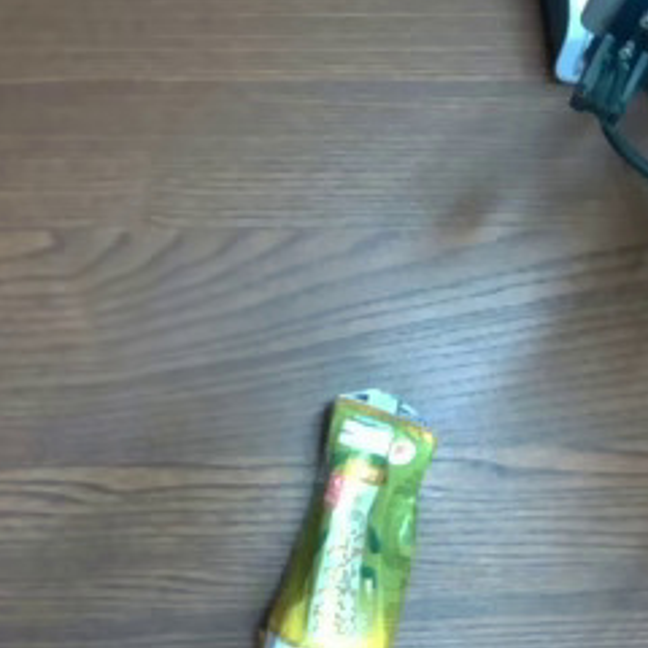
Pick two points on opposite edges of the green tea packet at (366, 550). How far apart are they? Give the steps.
Actual size ~ 5.4 cm
Edge pixels: (302, 535), (412, 562)
Apparent size = sqrt((412 - 302)**2 + (562 - 535)**2) = 113 px
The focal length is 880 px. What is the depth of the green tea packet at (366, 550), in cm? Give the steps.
Distance = focal length * actual size / apparent size = 880 * 5.4 / 113 = 42.1 cm
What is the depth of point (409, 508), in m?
0.420
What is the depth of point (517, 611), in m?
0.440
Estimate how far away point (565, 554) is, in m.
0.451
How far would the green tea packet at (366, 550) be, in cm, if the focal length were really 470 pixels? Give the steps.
Distance = focal length * actual size / apparent size = 470 * 5.4 / 113 = 22.5 cm
